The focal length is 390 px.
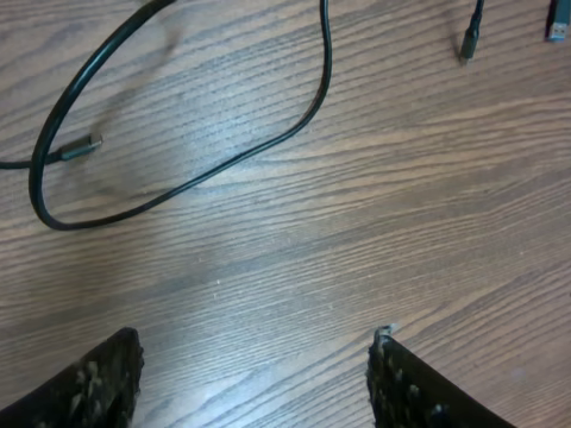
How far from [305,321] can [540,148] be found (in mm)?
272

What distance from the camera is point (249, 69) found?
28.9cm

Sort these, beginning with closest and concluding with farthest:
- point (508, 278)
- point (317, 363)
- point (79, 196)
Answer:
point (79, 196) → point (317, 363) → point (508, 278)

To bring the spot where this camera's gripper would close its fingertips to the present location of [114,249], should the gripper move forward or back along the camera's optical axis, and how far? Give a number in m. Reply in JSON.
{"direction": "forward", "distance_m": 0.178}

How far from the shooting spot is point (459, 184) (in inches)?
13.81

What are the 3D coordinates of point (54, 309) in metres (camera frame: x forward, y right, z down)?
(0.264, -0.165, 0.068)

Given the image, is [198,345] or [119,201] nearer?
[119,201]

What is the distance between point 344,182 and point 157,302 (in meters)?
0.174

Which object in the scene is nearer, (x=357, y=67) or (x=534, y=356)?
(x=357, y=67)

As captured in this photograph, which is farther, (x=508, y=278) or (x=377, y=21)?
(x=508, y=278)

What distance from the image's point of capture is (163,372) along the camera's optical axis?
0.953 ft

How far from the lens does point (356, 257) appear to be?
0.328 meters

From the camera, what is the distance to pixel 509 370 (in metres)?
0.387

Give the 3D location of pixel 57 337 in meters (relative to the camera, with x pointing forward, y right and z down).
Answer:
(0.266, -0.164, 0.089)

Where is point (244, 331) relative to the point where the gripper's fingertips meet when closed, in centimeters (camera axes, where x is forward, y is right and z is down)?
(21.1, -2.6, 5.9)

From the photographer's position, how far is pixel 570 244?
1.289ft

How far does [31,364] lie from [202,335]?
0.403ft

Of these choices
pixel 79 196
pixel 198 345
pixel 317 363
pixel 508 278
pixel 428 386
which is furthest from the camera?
pixel 508 278

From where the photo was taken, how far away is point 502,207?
1.201ft

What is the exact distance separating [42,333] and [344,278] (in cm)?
23.3

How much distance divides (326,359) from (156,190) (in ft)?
0.648

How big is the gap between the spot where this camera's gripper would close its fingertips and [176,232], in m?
0.204

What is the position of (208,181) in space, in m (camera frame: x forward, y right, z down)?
(0.288, -0.058, -0.025)

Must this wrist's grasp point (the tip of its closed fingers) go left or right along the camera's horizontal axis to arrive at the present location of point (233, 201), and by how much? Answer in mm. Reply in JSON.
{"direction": "left", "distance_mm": 33}

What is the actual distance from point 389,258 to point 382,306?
0.042 metres

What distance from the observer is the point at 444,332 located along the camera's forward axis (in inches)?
14.20

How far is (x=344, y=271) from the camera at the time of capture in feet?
1.071
